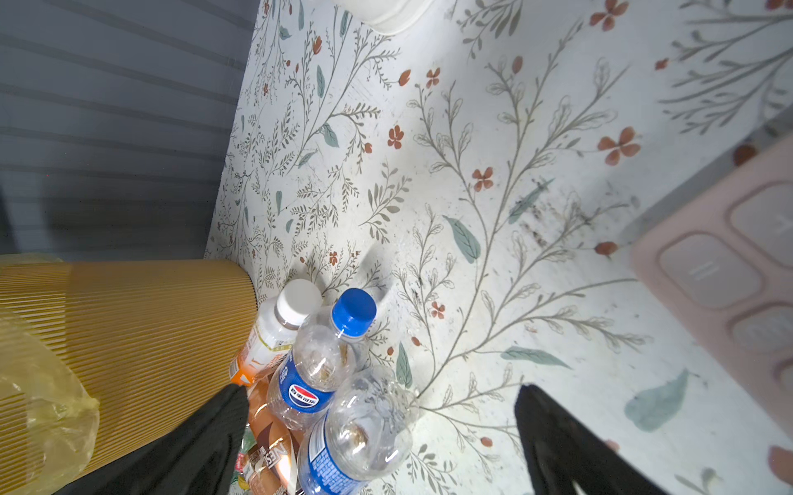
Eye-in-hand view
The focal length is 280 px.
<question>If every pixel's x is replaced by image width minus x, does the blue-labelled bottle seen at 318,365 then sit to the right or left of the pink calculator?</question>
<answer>right</answer>
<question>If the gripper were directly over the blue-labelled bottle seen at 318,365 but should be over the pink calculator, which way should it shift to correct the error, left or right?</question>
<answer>right</answer>
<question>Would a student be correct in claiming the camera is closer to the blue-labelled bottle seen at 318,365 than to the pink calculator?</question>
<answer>no</answer>
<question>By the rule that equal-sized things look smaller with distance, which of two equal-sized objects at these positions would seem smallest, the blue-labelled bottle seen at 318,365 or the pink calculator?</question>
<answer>the blue-labelled bottle</answer>
